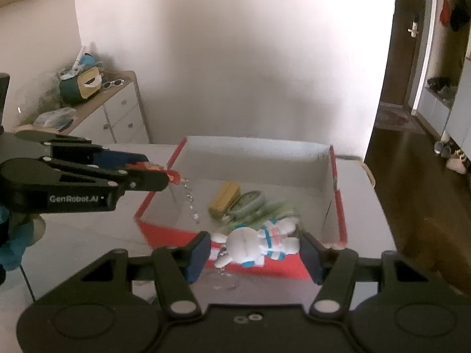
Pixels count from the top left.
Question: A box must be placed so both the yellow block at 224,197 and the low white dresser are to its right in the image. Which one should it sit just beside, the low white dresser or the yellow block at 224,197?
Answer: the low white dresser

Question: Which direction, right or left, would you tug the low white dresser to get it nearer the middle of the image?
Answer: right

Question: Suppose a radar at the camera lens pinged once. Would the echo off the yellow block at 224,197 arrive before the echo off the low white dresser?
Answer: yes

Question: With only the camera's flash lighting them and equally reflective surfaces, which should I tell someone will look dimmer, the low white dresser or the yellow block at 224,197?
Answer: the low white dresser

